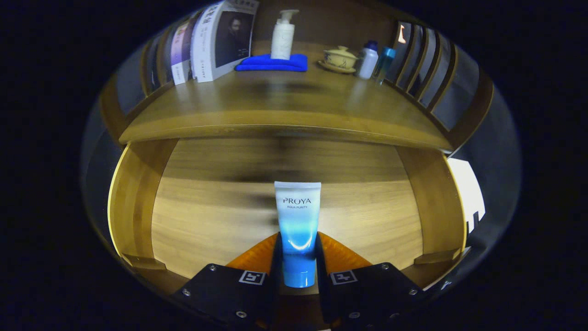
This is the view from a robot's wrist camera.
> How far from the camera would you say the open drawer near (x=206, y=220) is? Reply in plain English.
Its depth is about 16.5 cm.
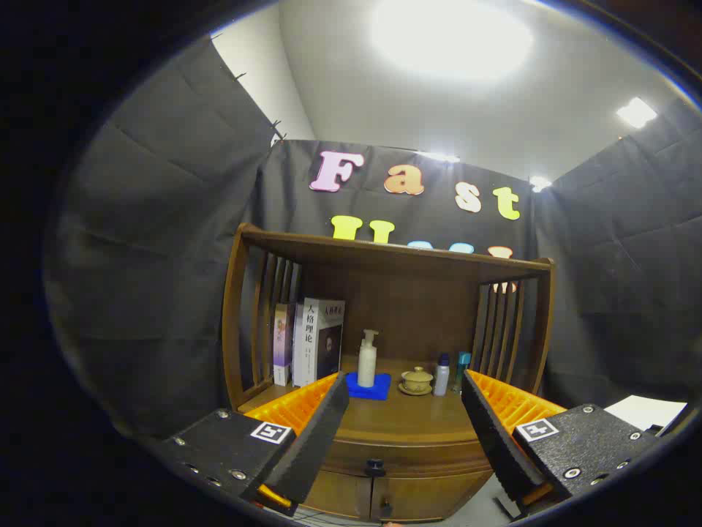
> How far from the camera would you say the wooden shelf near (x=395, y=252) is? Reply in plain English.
Its depth is about 35.4 cm.
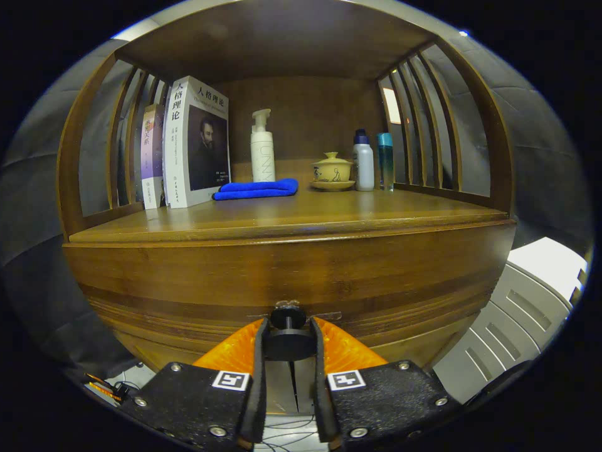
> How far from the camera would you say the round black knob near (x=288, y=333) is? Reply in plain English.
Its depth is about 11.1 cm.
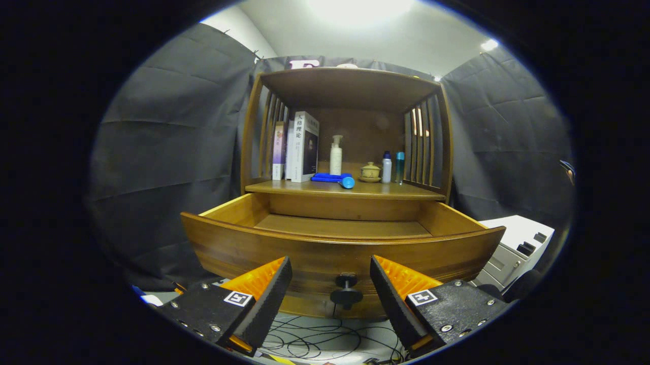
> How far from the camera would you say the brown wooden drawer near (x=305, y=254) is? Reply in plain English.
Its depth is about 15.2 cm.
